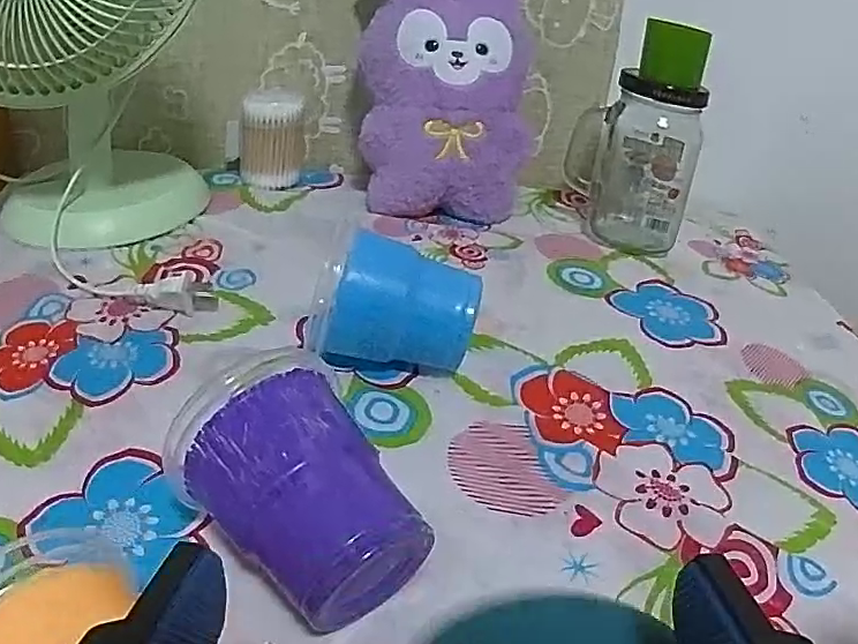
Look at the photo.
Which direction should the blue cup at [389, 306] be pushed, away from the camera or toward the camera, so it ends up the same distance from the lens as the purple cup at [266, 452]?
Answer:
toward the camera
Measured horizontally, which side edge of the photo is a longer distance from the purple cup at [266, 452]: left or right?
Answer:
right
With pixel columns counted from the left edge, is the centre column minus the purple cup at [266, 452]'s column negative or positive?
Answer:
positive
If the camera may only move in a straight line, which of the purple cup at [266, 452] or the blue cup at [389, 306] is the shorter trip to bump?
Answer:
the purple cup
